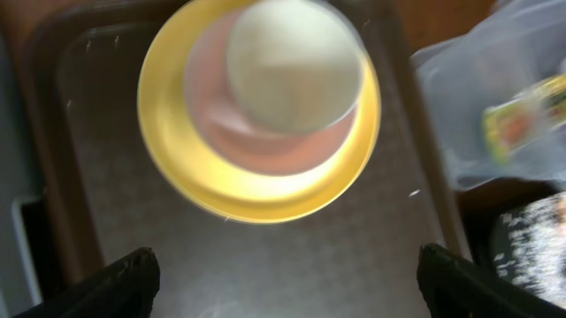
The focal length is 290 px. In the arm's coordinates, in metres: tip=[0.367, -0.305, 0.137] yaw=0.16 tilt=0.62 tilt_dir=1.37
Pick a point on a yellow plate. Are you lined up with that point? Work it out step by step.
Yellow plate: pixel (248, 197)
Going straight down, the gripper lands at: (241, 222)
Error right in the picture ≈ 0.005 m
Error up in the picture ≈ 0.019 m
Picture right, in the arm's axes = (cos(yaw), sin(yaw)) = (cos(0.16), sin(0.16)) = (0.987, 0.159)
Picture up, in the arm's axes = (-sin(yaw), cos(yaw)) = (-0.159, 0.987)
Move = error right · picture right + error up · picture up = 0.005 · (0.987, 0.159) + 0.019 · (-0.159, 0.987) = (0.002, 0.020) m
Target = tip + move = (0.367, -0.305) + (0.002, 0.020) = (0.369, -0.285) m
Length of the move = √(0.002² + 0.020²) = 0.02010 m
Lined up (within 0.02 m)? 0.02010 ≥ 0.02, so no
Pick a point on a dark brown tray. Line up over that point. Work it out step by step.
Dark brown tray: pixel (325, 265)
Going straight down, the gripper lands at: (241, 222)
Error right in the picture ≈ 0.069 m
Error up in the picture ≈ -0.036 m
Picture right, in the arm's axes = (cos(yaw), sin(yaw)) = (cos(0.16), sin(0.16)) = (0.987, 0.159)
Picture up, in the arm's axes = (-sin(yaw), cos(yaw)) = (-0.159, 0.987)
Move = error right · picture right + error up · picture up = 0.069 · (0.987, 0.159) + (-0.036) · (-0.159, 0.987) = (0.074, -0.025) m
Target = tip + move = (0.367, -0.305) + (0.074, -0.025) = (0.441, -0.330) m
Length of the move = √(0.074² + (-0.025)²) = 0.078 m
Lined up before the move (within 0.02 m)? 0.078 ≥ 0.02, so no
